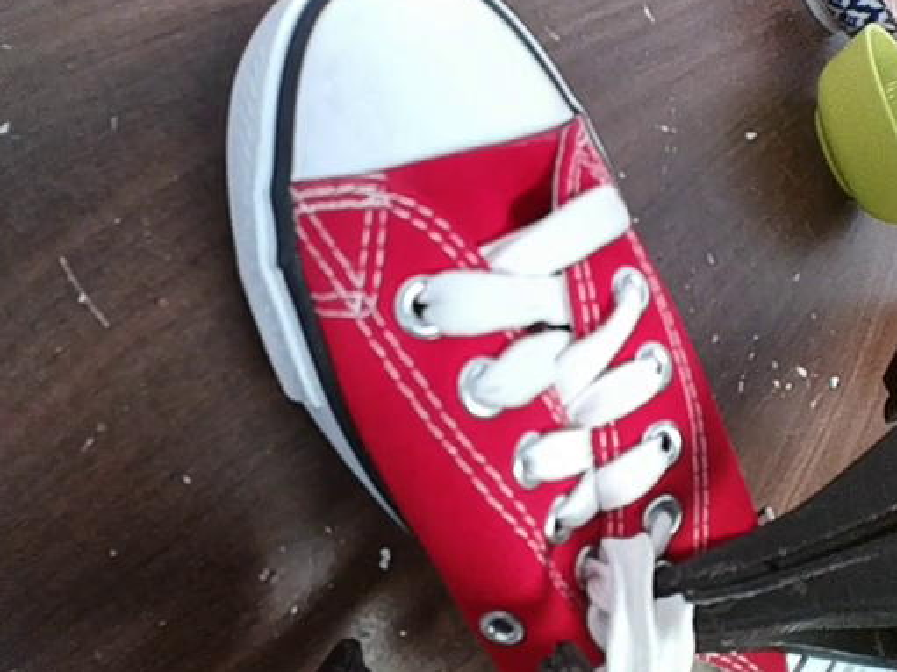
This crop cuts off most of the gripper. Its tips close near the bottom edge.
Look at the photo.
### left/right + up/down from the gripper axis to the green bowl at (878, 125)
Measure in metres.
Right: 0.191 metres; up: 0.100 metres.

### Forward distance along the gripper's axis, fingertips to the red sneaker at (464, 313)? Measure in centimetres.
About 2.6 centimetres.

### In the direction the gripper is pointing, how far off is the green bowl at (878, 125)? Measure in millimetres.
About 171 millimetres.

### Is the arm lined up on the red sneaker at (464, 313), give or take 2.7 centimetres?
No.

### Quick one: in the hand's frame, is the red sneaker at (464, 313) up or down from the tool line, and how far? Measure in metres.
Up: 0.055 metres.

